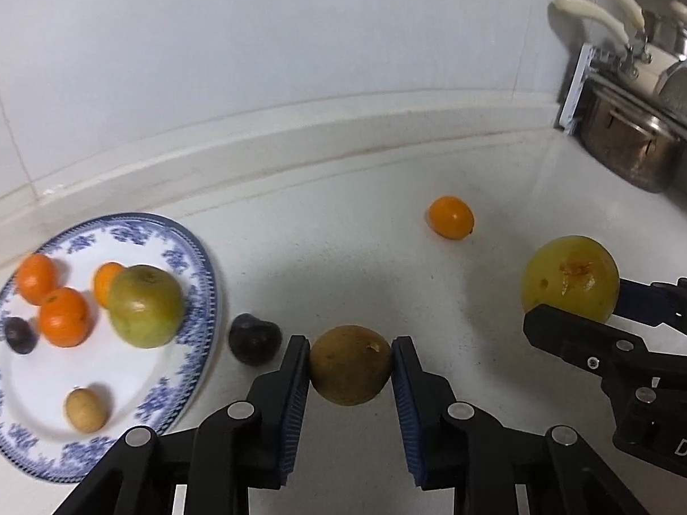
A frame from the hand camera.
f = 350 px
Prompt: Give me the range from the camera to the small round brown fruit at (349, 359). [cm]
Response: 10.2 cm

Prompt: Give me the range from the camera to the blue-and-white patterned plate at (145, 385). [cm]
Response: 16.5 cm

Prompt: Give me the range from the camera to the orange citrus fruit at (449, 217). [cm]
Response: 26.1 cm

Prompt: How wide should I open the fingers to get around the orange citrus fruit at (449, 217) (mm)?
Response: 39 mm

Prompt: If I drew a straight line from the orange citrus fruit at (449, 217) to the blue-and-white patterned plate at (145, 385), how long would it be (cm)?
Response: 24.1 cm

